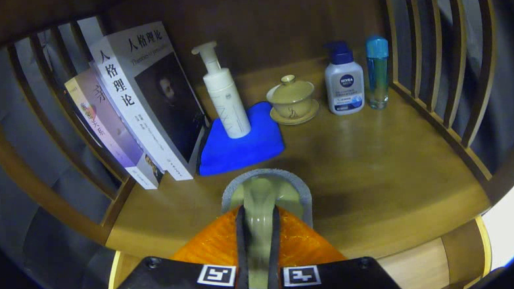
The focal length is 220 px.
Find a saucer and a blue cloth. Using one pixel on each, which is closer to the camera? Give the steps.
Saucer: pixel (277, 117), depth ≈ 37.1 cm
Blue cloth: pixel (230, 155), depth ≈ 31.8 cm
Comparison: 31.8 < 37.1
Closer: blue cloth
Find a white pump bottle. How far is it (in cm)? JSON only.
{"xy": [219, 81], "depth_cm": 30.4}
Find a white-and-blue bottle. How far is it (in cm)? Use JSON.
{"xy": [344, 71], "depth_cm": 29.9}
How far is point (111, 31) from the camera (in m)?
0.327
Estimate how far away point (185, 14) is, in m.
0.320
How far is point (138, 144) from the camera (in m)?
0.299
